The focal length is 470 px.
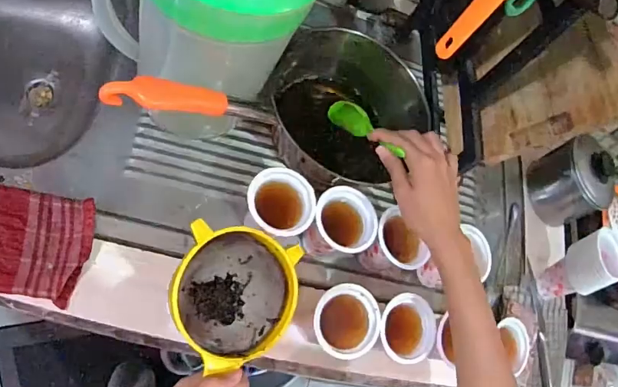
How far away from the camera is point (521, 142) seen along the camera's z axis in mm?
473

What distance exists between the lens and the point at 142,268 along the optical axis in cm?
45.6

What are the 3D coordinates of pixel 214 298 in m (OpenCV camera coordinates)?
(-0.076, 0.086, 0.376)

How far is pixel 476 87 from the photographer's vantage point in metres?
0.511

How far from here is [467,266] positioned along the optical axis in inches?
16.97

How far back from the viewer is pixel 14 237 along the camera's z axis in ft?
1.387

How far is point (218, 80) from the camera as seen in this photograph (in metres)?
0.461

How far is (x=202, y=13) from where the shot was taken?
359 mm

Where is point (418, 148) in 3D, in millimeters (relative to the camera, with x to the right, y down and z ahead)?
(112, -44, 466)

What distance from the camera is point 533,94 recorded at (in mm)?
467

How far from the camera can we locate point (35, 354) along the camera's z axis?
106.8 centimetres

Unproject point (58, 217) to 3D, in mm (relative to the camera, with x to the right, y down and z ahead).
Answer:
(-260, 25, 445)
